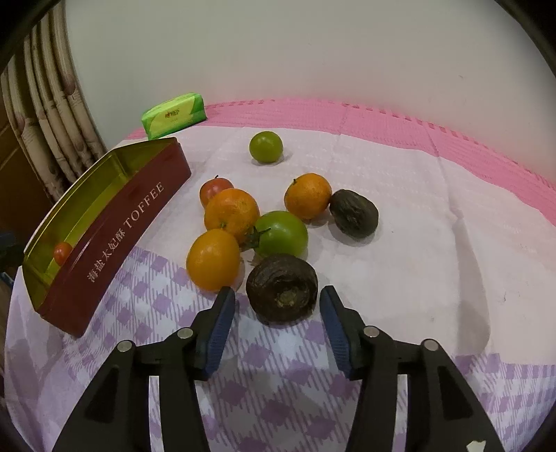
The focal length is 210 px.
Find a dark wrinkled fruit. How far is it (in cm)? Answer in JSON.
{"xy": [282, 286], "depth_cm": 10.4}
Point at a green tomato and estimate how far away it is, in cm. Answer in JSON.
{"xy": [265, 146], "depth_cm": 20.9}
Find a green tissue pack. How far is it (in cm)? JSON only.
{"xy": [182, 112], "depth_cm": 34.3}
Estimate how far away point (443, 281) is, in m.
0.115
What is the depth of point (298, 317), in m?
0.112
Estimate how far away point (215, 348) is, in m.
0.077
